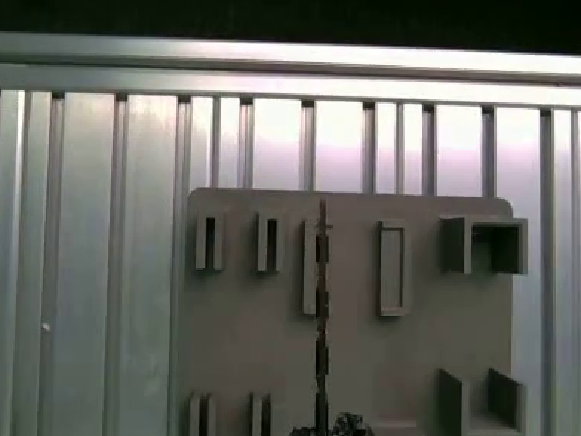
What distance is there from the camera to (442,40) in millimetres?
1172

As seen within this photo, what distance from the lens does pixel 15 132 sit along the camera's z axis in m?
0.363

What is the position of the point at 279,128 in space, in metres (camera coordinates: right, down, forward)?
(-0.007, -0.057, 0.375)

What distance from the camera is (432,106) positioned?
38.5 cm

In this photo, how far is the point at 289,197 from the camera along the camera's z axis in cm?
36.7

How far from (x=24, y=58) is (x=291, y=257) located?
211mm

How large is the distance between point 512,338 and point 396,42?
2.941 feet

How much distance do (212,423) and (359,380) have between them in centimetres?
9.4

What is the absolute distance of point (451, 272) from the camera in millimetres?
358

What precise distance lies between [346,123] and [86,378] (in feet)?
0.746

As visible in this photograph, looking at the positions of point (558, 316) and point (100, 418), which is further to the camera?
point (558, 316)

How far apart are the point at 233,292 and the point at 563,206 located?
0.223 metres

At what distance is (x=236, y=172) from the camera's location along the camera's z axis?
37.1 centimetres

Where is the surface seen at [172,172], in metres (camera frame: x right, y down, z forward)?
(-0.074, -0.028, 0.369)

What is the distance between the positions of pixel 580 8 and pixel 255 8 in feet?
2.194

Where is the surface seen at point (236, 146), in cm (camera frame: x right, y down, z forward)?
(-3.4, -4.6, 37.3)

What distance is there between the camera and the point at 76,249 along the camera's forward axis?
36.3cm

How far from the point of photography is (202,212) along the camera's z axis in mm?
340

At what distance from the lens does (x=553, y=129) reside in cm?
38.9
